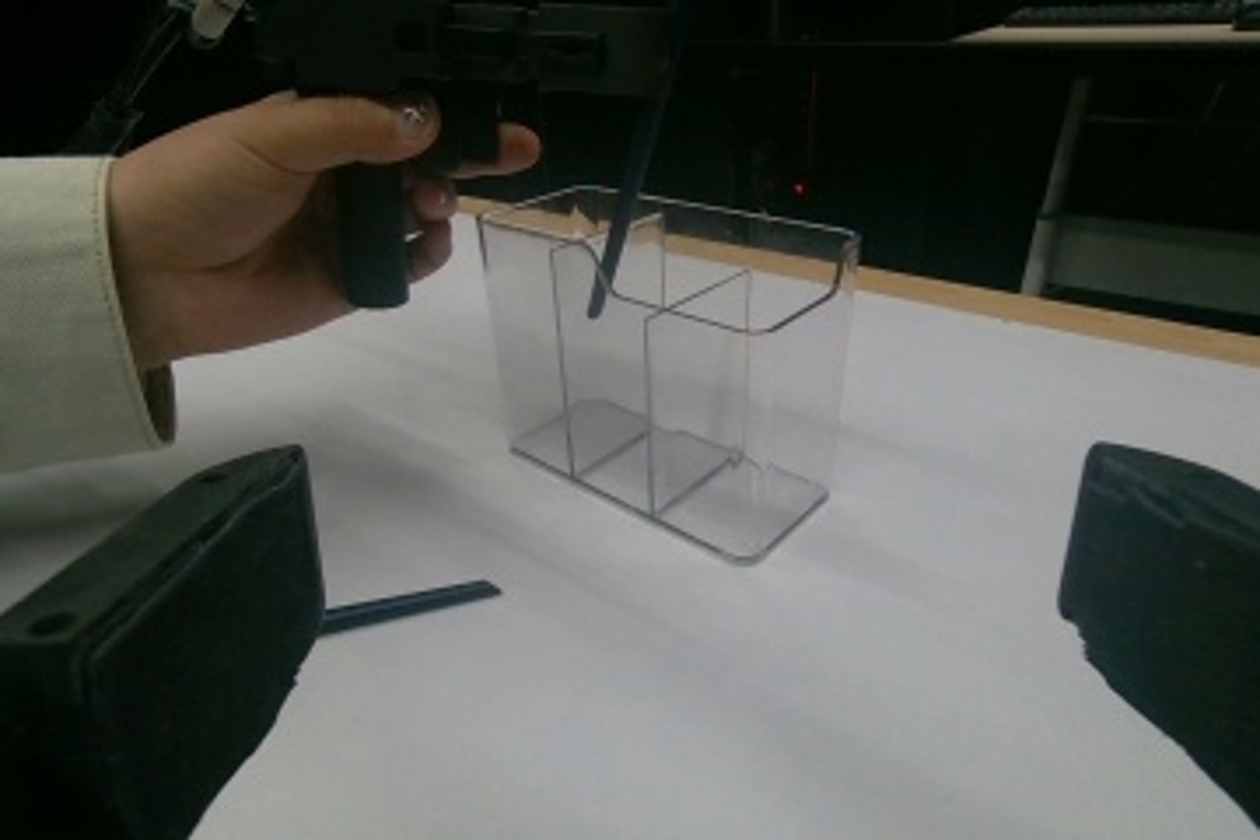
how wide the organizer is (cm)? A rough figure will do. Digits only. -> 13
